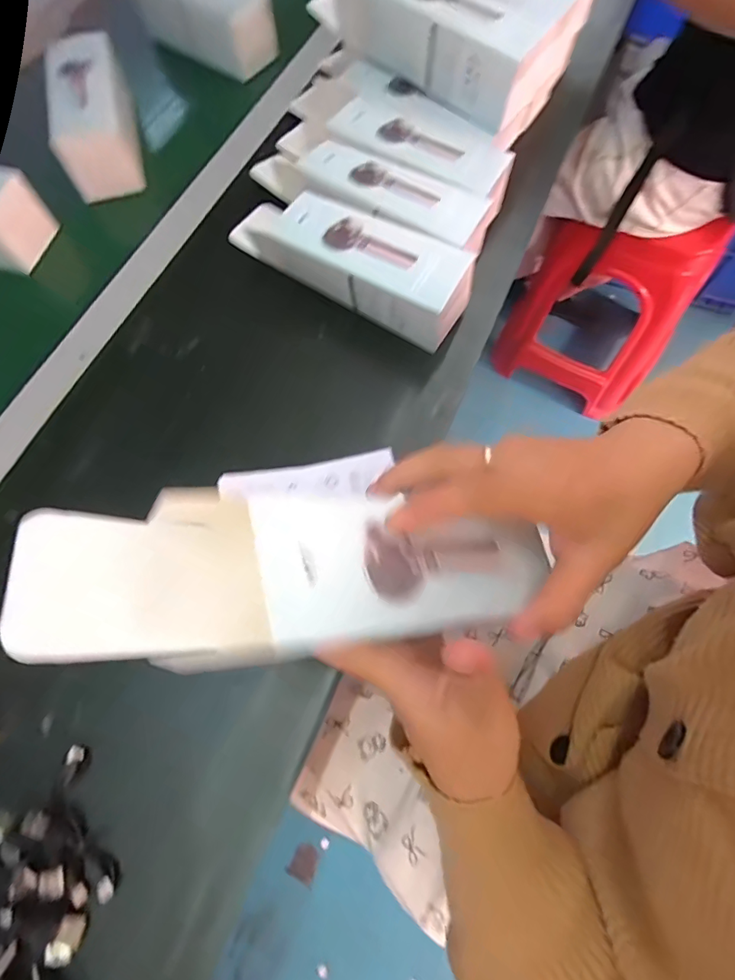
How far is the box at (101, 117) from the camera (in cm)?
47.1
